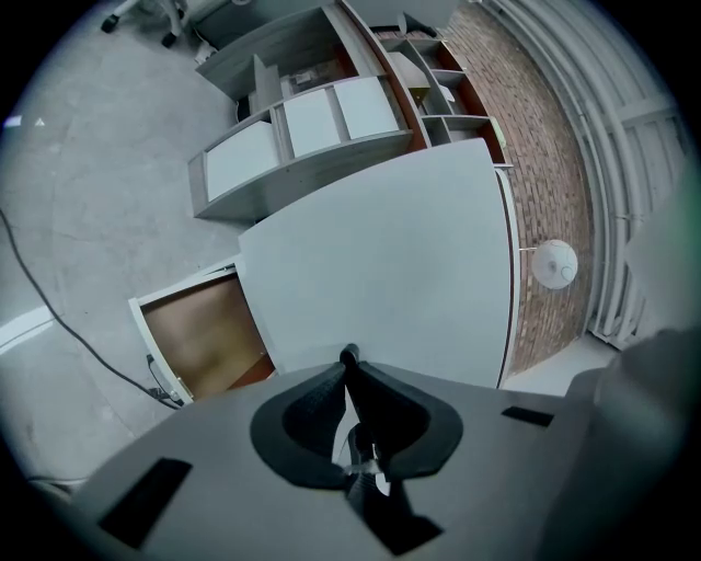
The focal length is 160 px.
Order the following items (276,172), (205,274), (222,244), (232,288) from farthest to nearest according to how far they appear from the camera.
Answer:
(222,244)
(232,288)
(276,172)
(205,274)

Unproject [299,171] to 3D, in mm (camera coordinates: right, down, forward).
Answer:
(-138, -312, 407)

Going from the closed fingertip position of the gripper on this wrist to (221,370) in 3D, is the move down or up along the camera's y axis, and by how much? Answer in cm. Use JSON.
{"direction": "down", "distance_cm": 17.0}

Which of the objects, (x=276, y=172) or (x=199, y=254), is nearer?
(x=276, y=172)

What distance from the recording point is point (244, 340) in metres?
0.422

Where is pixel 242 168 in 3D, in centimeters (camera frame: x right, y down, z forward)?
(-30.0, -32.3, 36.7)

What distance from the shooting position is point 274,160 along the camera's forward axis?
0.356 metres

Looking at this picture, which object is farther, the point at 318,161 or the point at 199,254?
the point at 199,254

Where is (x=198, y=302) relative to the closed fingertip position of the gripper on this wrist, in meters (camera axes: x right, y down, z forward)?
(-0.363, -0.004, 0.203)

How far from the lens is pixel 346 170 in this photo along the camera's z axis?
1.567 ft

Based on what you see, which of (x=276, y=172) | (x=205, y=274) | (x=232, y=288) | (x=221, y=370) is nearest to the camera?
(x=205, y=274)

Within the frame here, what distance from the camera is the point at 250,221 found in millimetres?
717

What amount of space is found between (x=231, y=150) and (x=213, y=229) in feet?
0.941

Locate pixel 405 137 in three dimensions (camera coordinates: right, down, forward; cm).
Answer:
(14.2, -36.0, 32.3)

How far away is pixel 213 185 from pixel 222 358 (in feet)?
1.658

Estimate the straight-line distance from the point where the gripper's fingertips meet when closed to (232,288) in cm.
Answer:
46.1

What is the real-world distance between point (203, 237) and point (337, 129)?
1.764 ft

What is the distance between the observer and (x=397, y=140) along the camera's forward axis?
337mm

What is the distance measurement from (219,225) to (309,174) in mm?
405

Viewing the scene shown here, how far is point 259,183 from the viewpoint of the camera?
0.396 metres

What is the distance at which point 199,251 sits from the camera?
0.435m

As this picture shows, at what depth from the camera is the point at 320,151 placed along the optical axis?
1.120 ft

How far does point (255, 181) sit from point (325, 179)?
233 mm

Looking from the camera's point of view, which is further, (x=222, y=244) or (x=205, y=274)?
(x=222, y=244)

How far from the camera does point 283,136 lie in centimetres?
33.6

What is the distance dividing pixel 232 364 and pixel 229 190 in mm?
489
